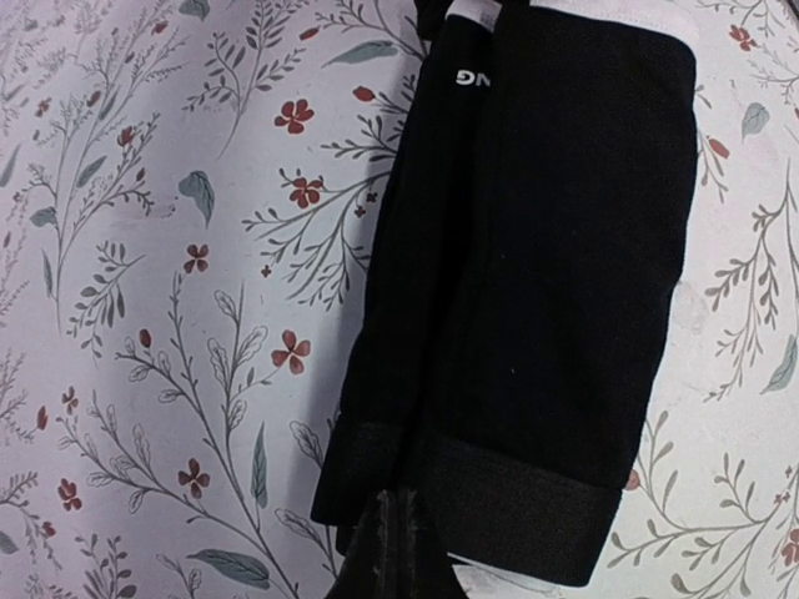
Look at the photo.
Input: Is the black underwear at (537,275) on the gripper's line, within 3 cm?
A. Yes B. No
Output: B
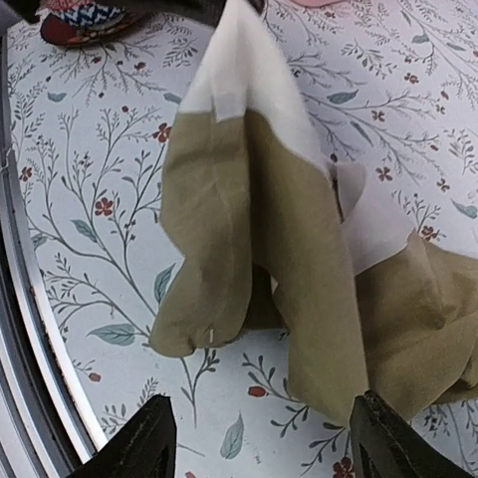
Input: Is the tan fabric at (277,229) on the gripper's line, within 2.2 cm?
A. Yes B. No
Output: B
